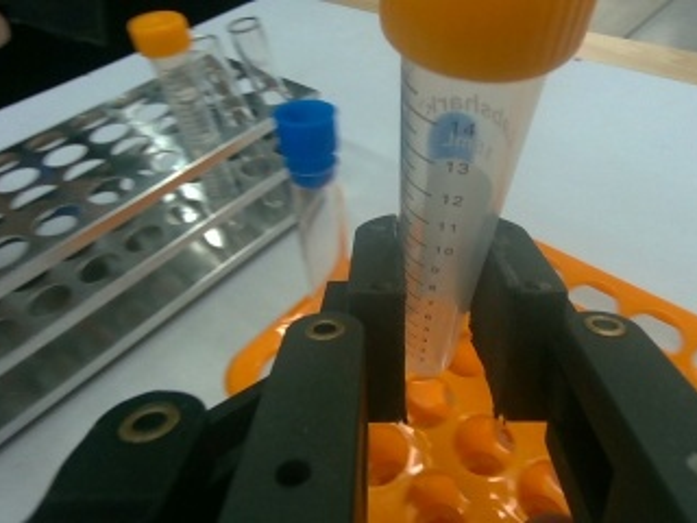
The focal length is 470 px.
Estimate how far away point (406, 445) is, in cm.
14.1
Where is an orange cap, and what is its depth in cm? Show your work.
Location: (157, 29)
Edges: (132, 39), (187, 28)
Apparent span = sqrt((187 - 132)**2 + (39 - 28)**2) = 56 px
Actual span ~ 2.1 cm
Distance from the camera = focal length * actual span / apparent span = 470 * 2.1 / 56 = 17.6 cm
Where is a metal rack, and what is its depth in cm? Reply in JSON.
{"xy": [57, 242], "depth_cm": 18.5}
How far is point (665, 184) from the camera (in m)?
0.280
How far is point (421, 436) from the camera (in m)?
0.143
